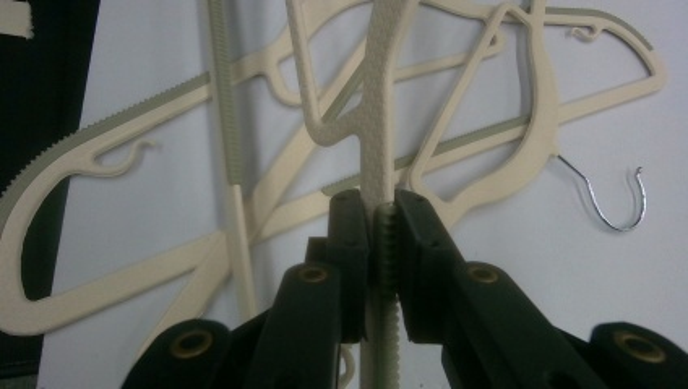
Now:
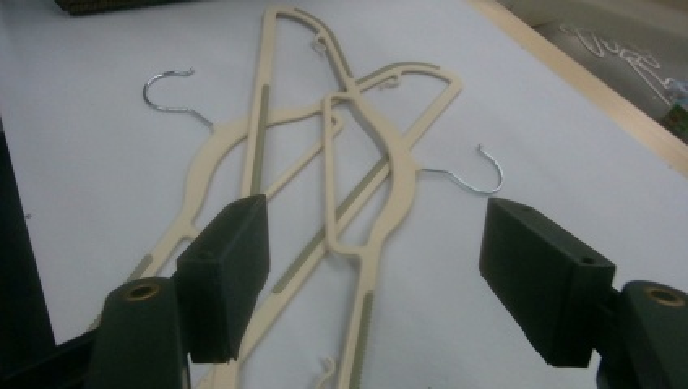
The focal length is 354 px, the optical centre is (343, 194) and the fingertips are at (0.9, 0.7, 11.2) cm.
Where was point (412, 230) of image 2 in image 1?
[504, 216]
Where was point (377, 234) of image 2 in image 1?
[467, 198]
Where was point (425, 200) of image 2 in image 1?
[538, 192]
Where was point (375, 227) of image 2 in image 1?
[469, 189]
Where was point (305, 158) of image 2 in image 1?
[438, 64]
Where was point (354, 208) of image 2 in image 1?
[458, 153]
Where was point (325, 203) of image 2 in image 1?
[431, 130]
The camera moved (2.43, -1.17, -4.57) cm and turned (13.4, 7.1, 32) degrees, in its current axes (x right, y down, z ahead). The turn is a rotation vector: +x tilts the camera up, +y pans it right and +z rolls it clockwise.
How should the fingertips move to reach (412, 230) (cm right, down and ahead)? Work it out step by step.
In image 1: (504, 216)
Lens distortion: small
With the camera's turn undone = (504, 216) rotated by (-13.4, -7.1, -32) degrees = (467, 219)
Parallax in x = 467 - 412 = 55 px
Pixels from centre = 467 - 343 = 124 px
Depth = (focal length * move right - pixels from centre * move ahead) / parallax = (354 * 2.43 - 124 * (-4.57)) / 55 = (860.22 - (-566.68)) / 55 = 1426.9 / 55 = 25.9 cm
Right of the camera = (x - centre x) * depth / focal length = (412 - 343) * 25.9 / 354 = 5.0 cm
Down from the camera = (y - centre y) * depth / focal length = (230 - 194) * 25.9 / 354 = 2.6 cm
From the fingertips = (right, down, depth) - fingertips = (5.0, 2.6, 25.9) - (0.9, 0.7, 11.2) = (4.1, 1.9, 14.7) cm
Between the fingers? no
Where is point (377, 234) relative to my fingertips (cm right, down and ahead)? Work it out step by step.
In image 1: (467, 198)
Lens distortion: small
With the camera's turn undone = (467, 198) rotated by (-13.4, -7.1, -32) degrees = (428, 223)
Parallax in x = 428 - 377 = 51 px
Pixels from centre = 428 - 343 = 85 px
Depth = (focal length * move right - pixels from centre * move ahead) / parallax = (354 * 2.43 - 85 * (-4.57)) / 51 = (860.22 - (-388.45)) / 51 = 1248.67 / 51 = 24.5 cm
Right of the camera = (x - centre x) * depth / focal length = (377 - 343) * 24.5 / 354 = 2.4 cm
Down from the camera = (y - centre y) * depth / focal length = (234 - 194) * 24.5 / 354 = 2.8 cm
From the fingertips = (right, down, depth) - fingertips = (2.4, 2.8, 24.5) - (0.9, 0.7, 11.2) = (1.5, 2.1, 13.3) cm
Between the fingers? no
